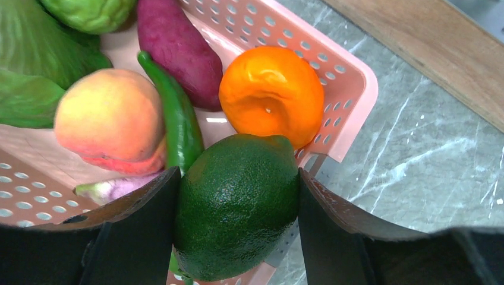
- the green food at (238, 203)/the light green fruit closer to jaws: The green food.
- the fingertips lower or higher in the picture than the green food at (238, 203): Higher.
